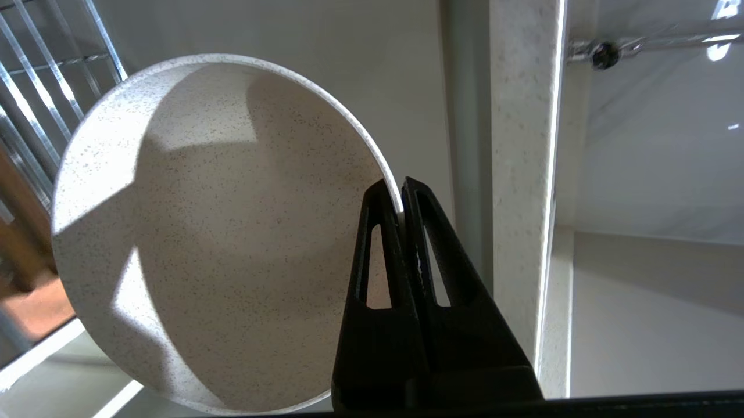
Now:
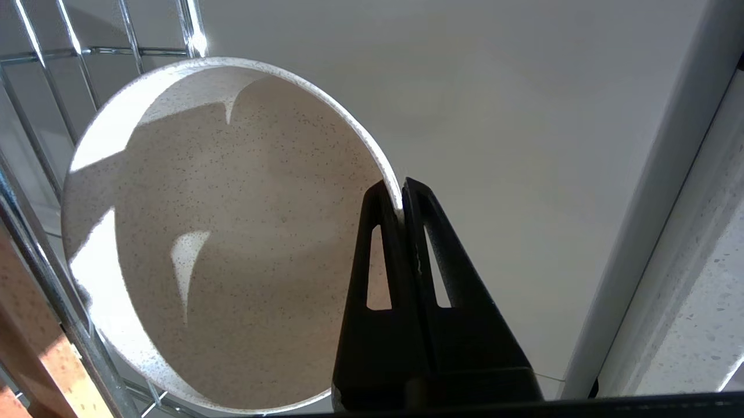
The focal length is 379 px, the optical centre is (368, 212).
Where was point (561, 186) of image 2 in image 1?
[387, 116]
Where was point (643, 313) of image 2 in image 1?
[471, 204]
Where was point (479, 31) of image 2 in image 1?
[303, 17]
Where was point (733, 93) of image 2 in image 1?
[454, 29]
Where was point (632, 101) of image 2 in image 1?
[403, 46]
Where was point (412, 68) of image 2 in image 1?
[276, 50]
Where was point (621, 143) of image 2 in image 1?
[408, 76]
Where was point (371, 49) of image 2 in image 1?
[249, 42]
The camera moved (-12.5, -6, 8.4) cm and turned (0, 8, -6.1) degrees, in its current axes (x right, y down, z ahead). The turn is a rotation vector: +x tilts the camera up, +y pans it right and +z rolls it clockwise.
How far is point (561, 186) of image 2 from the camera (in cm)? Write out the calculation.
Match in image 1: (387, 116)
Lens distortion: small
Without the rotation = (387, 116) rotated by (0, -8, 6.1) degrees = (344, 116)
Disparity in x = 344 − 561 = -217 px
Pixels from centre = 344 − 368 = -24 px
Depth = (focal length × move right − pixels from centre × move ahead) / disparity = (379 × (-12.5) − (-24) × 8.4) / (-217) = (-4737.5 − (-201.6)) / (-217) = -4535.9 / (-217) = 20.9 cm
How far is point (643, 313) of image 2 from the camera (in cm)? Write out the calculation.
Match in image 1: (471, 204)
Lens distortion: small
Without the rotation = (471, 204) rotated by (0, -8, 6.1) degrees = (416, 212)
Disparity in x = 416 − 643 = -227 px
Pixels from centre = 416 − 368 = 48 px
Depth = (focal length × move right − pixels from centre × move ahead) / disparity = (379 × (-12.5) − 48 × 8.4) / (-227) = (-4737.5 − 403.2) / (-227) = -5140.7 / (-227) = 22.6 cm
